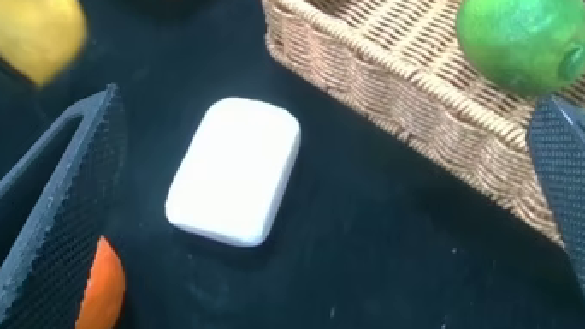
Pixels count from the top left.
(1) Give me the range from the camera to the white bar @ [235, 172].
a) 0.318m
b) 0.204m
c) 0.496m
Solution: a
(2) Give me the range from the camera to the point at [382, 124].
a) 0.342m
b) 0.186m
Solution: a
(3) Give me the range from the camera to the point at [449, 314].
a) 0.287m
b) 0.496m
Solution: a
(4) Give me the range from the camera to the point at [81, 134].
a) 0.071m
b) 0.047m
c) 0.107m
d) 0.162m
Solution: c
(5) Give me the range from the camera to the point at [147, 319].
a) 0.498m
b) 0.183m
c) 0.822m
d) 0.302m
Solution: d
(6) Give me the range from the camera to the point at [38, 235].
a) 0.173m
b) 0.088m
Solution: b
